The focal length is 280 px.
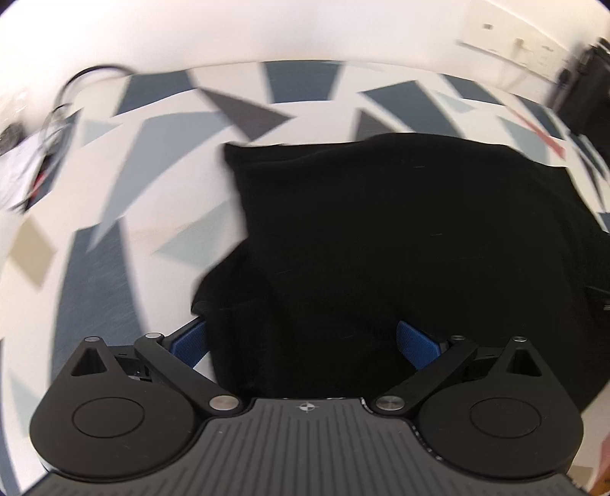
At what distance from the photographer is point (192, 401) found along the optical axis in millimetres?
61

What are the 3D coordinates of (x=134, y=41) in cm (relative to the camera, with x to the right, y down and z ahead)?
(-21.8, -26.7, 23.4)

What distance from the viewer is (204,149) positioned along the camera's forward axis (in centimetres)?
21.7

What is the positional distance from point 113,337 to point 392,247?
18.7 centimetres

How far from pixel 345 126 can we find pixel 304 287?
0.540ft

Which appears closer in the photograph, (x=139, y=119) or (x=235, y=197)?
(x=235, y=197)

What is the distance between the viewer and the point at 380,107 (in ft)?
0.866

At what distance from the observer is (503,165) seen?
210mm

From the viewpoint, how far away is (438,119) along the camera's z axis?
26.7 cm

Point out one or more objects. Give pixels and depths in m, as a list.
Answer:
- black garment (382, 229): 0.177 m

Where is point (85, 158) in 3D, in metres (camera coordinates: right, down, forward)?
(-0.231, -0.098, 0.220)

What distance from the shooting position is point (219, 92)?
26.2cm

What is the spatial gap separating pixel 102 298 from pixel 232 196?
118 millimetres

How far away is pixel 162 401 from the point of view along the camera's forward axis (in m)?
0.055

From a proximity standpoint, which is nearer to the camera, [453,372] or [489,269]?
[453,372]

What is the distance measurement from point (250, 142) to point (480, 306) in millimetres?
213

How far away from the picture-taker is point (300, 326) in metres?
0.145

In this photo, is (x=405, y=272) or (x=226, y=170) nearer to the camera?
(x=405, y=272)
